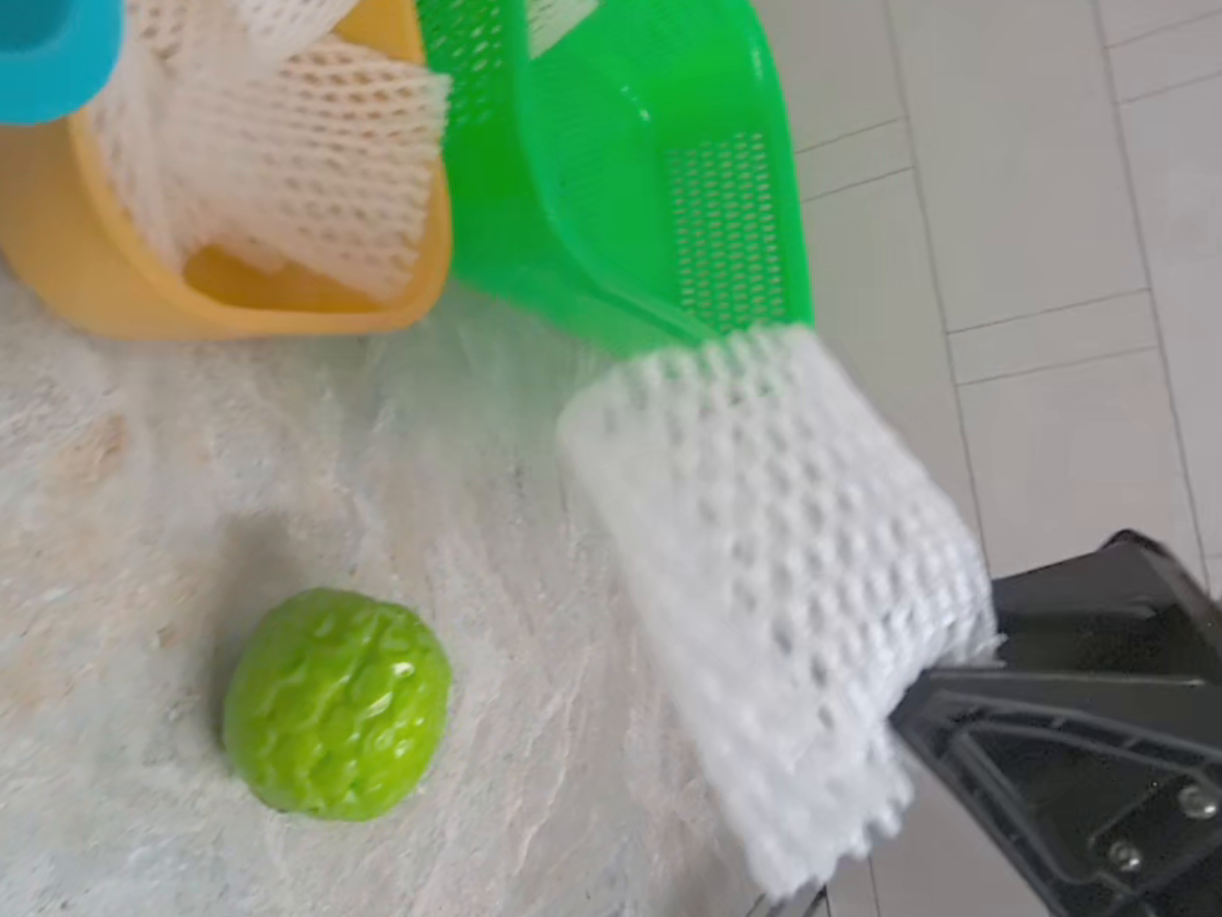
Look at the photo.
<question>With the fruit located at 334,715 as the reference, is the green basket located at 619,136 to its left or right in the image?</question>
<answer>right</answer>
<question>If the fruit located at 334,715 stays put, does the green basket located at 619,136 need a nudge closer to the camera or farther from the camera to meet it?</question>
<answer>closer</answer>
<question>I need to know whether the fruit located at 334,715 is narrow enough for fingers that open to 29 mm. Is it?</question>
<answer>nope</answer>
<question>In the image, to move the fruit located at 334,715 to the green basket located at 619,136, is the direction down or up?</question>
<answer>up</answer>
